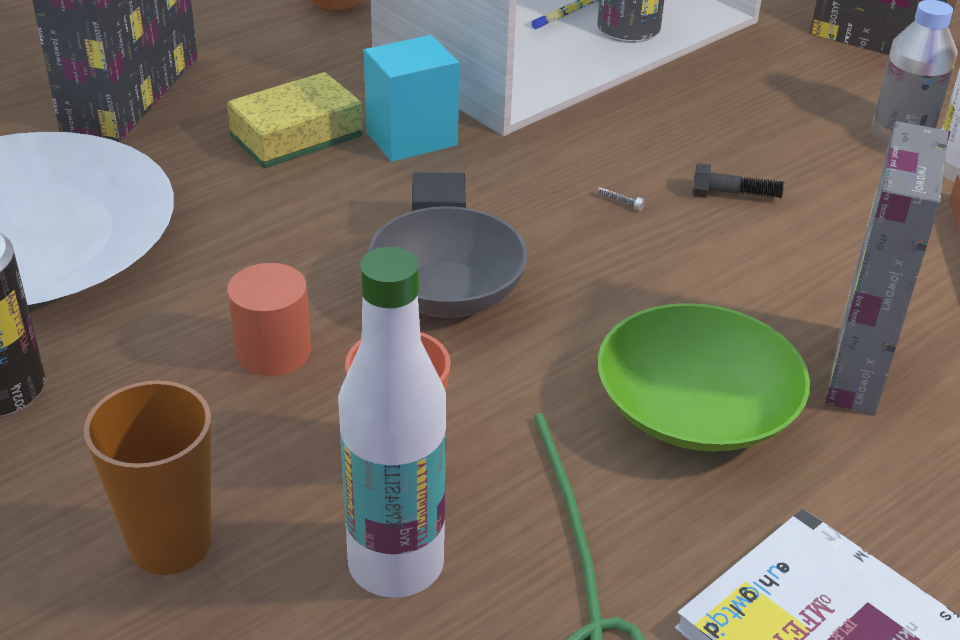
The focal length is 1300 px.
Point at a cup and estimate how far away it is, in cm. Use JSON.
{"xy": [162, 489], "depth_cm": 74.0}
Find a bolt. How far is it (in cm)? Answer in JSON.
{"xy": [732, 184], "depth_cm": 112.1}
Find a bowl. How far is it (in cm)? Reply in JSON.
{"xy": [457, 257], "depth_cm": 104.5}
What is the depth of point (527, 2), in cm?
139.9
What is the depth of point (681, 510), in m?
0.850
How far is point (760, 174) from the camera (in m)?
1.164
